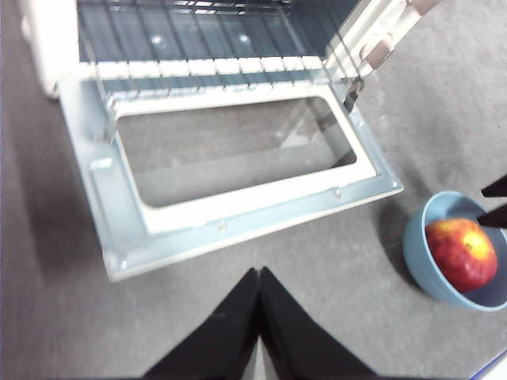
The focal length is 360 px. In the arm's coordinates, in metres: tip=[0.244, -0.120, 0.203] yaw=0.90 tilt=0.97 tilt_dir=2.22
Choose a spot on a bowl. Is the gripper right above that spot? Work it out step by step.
Bowl: at (446, 205)
Going straight down, the gripper lands at: (177, 357)
Error right in the picture ≈ 0.272 m
Error up in the picture ≈ 0.161 m
Picture right, in the arm's axes = (cos(yaw), sin(yaw)) = (cos(0.90), sin(0.90)) = (0.622, 0.783)
Picture up, in the arm's axes = (-sin(yaw), cos(yaw)) = (-0.783, 0.622)
Move = error right × picture right + error up × picture up = 0.272 × (0.622, 0.783) + 0.161 × (-0.783, 0.622) = (0.043, 0.313) m
New position = tip + move = (0.244, -0.120) + (0.043, 0.313) = (0.287, 0.193) m
Distance to move = √(0.043² + 0.313²) = 0.316 m
Lined up (within 0.02 m)? 0.316 ≥ 0.02, so no
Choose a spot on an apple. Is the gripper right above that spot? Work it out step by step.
Apple: at (463, 253)
Going straight down, the gripper lands at: (177, 357)
Error right in the picture ≈ 0.254 m
Error up in the picture ≈ 0.095 m
Picture right, in the arm's axes = (cos(yaw), sin(yaw)) = (cos(0.90), sin(0.90)) = (0.622, 0.783)
Picture up, in the arm's axes = (-sin(yaw), cos(yaw)) = (-0.783, 0.622)
Move = error right × picture right + error up × picture up = 0.254 × (0.622, 0.783) + 0.095 × (-0.783, 0.622) = (0.084, 0.258) m
New position = tip + move = (0.244, -0.120) + (0.084, 0.258) = (0.328, 0.138) m
Distance to move = √(0.084² + 0.258²) = 0.271 m
Lined up (within 0.02 m)? 0.271 ≥ 0.02, so no
